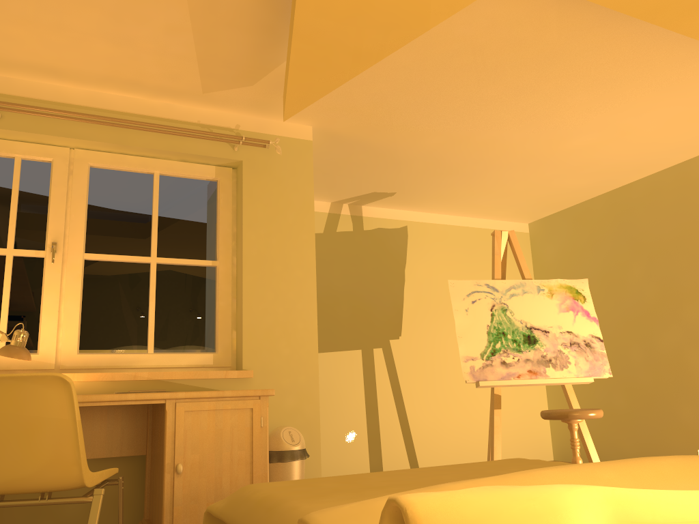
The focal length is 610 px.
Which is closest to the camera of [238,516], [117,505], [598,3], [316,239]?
[238,516]

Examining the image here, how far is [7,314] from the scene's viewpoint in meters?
3.11

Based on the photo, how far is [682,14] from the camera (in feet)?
8.17

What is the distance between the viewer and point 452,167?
15.6 feet

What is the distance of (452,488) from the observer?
4.01 ft

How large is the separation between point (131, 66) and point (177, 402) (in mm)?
1770

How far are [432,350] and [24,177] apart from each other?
3.64 metres

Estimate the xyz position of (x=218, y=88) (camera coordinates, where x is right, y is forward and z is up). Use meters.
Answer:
(-0.74, 3.42, 0.98)

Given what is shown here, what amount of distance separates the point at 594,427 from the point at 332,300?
264 cm

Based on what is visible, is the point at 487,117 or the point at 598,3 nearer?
the point at 598,3

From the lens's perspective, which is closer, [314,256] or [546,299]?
[314,256]

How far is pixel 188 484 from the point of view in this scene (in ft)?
8.26

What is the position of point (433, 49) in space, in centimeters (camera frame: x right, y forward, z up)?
(43, 312, 109)

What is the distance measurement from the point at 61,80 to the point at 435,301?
3664 millimetres

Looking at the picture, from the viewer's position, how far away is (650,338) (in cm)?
500

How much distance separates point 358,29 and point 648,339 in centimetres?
384

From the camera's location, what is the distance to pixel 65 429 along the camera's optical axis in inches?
78.4

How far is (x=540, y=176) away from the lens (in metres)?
5.02

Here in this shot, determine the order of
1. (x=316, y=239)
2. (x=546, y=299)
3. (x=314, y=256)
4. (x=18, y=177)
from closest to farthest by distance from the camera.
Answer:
1. (x=18, y=177)
2. (x=314, y=256)
3. (x=546, y=299)
4. (x=316, y=239)

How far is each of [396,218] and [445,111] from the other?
2.01 meters

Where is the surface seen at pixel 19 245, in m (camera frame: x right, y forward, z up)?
(-1.75, 3.20, 0.08)

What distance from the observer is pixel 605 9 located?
2.85 metres

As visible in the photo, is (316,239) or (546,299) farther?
(316,239)
